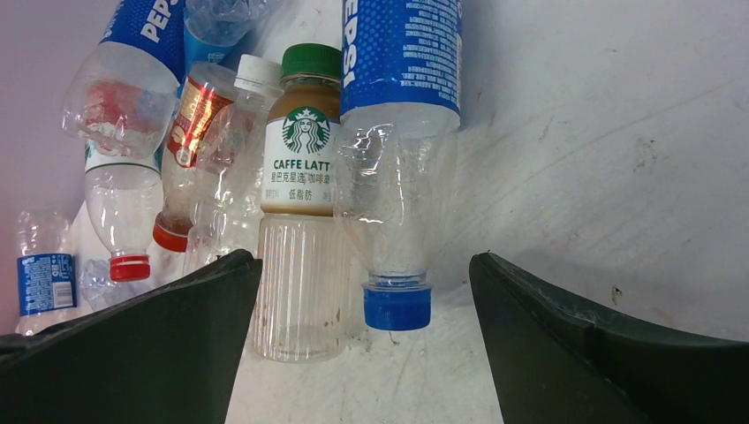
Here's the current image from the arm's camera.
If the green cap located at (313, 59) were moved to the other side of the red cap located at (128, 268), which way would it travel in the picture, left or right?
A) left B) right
A)
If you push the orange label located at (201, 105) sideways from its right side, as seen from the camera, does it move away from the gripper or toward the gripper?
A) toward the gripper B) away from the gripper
B)
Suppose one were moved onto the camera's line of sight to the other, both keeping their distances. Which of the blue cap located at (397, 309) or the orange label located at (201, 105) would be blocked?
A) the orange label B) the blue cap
A)
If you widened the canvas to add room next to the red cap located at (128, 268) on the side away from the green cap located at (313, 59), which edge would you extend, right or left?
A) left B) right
A)
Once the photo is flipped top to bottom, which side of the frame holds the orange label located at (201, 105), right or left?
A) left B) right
A)
